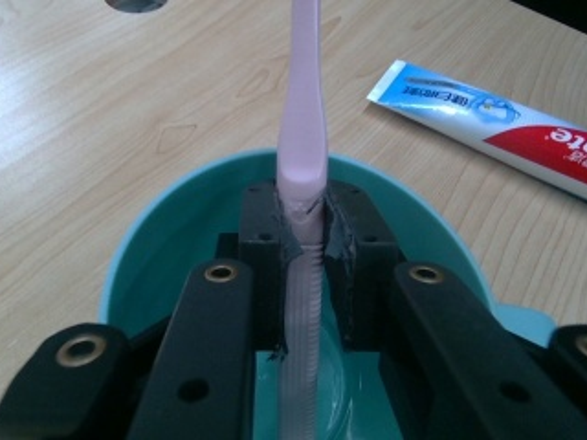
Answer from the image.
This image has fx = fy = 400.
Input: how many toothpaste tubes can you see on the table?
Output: there's one toothpaste tube.
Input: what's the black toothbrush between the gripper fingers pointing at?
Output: it's pale pink, not black
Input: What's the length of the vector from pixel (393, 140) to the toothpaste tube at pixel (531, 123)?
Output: Approximately 8.1 centimeters.
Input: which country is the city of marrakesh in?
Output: marrakesh is in morocco.
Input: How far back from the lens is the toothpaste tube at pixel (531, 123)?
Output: Approximately 24.6 centimeters.
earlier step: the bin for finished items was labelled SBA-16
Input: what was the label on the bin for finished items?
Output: SBA-16
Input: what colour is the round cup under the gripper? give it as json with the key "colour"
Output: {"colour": "teal"}
